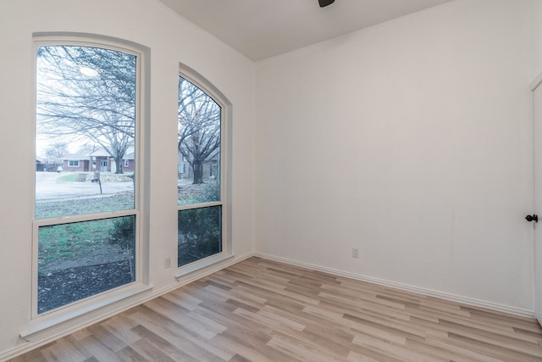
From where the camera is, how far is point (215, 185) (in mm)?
3648

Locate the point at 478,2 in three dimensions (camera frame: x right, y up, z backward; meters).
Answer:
(2.08, 1.79, -2.50)

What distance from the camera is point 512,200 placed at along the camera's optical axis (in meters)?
2.38

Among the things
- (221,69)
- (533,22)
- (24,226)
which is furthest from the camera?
(221,69)

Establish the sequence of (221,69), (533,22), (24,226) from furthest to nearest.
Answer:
(221,69), (533,22), (24,226)

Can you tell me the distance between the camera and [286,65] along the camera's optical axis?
3719 millimetres

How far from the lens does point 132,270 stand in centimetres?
264

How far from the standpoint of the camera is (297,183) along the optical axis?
12.0ft

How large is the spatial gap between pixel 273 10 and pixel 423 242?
3.08 metres

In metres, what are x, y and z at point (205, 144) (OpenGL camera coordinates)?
(-0.91, 0.51, -3.46)

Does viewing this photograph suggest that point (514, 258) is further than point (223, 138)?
No

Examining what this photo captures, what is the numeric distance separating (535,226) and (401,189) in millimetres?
1131

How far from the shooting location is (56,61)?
2119 mm

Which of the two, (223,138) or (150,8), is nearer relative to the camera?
(150,8)

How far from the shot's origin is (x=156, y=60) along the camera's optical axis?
104 inches

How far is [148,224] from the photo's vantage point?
2635 millimetres

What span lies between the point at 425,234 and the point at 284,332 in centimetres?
187

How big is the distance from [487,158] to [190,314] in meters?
3.26

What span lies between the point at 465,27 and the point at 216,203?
3525 mm

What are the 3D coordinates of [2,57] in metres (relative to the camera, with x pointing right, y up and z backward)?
(-1.87, 0.86, -1.73)

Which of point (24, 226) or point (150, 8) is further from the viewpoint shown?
point (150, 8)

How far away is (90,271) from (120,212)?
0.59m

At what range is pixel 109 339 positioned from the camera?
1.97 m
